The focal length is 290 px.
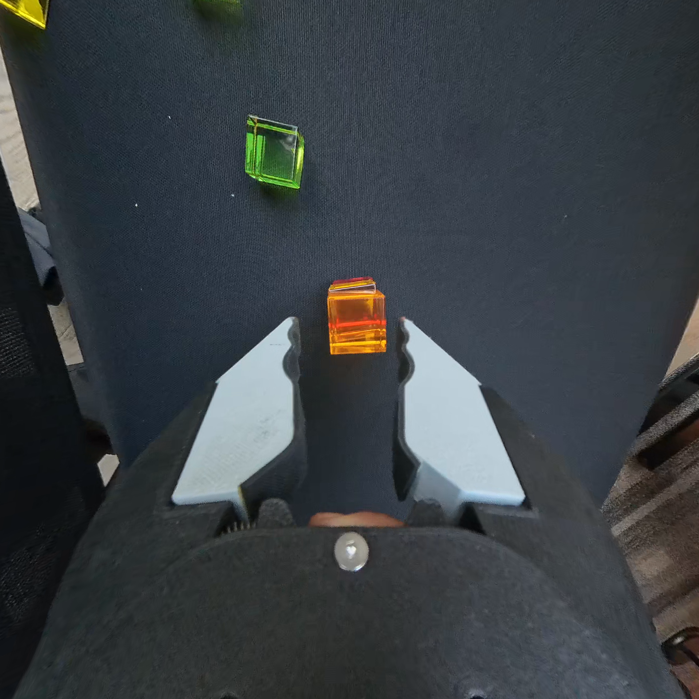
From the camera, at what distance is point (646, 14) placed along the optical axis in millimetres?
153

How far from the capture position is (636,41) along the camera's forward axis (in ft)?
0.52

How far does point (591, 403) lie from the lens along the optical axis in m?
0.24

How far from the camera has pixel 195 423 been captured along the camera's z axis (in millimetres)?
78

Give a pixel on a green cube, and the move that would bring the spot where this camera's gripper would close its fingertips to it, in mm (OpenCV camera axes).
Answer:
[274, 151], offset (-36, -82, -11)

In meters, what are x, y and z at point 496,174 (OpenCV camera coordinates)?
(0.087, -0.104, 0.174)

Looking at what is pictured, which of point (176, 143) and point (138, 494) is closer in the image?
point (138, 494)

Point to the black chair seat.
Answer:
[492,189]

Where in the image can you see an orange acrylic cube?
(357, 327)

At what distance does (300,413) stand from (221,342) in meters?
0.14

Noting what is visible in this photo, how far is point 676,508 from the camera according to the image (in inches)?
42.03

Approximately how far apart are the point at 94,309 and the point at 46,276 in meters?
0.28

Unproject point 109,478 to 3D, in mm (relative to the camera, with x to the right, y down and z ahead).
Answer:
(-196, 105, 239)

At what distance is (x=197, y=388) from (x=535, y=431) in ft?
0.86

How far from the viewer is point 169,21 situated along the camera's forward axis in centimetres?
14.2

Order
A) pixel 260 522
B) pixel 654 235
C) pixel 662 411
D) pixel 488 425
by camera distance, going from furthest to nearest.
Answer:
pixel 662 411, pixel 654 235, pixel 488 425, pixel 260 522

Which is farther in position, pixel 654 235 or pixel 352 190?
pixel 654 235

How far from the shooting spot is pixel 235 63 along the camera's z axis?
14.8 cm

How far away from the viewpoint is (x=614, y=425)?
0.25 metres

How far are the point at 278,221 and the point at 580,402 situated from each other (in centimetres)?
26.4
